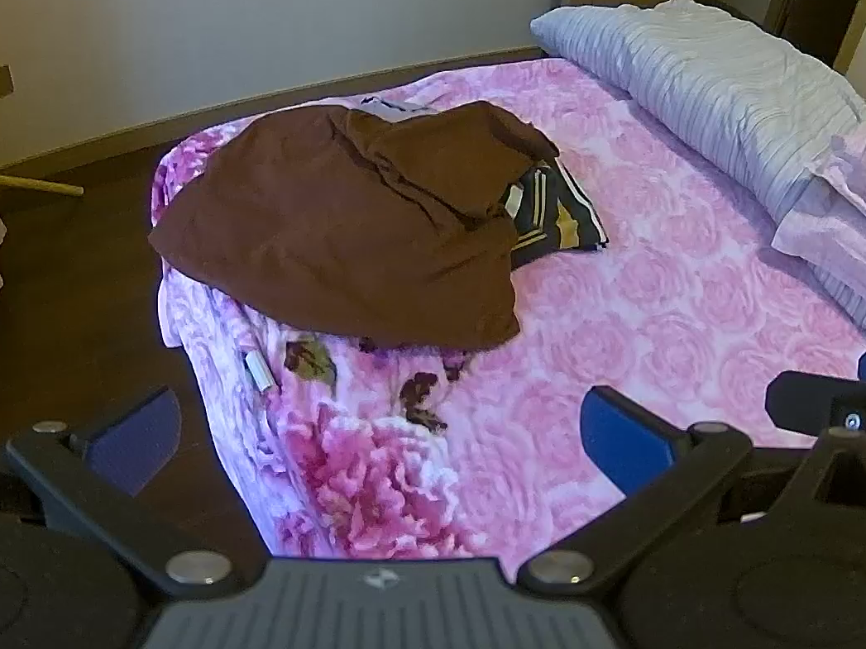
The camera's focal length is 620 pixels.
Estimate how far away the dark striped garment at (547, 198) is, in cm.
82.7
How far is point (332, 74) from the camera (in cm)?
188.9
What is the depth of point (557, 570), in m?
0.06
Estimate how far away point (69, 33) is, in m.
1.40
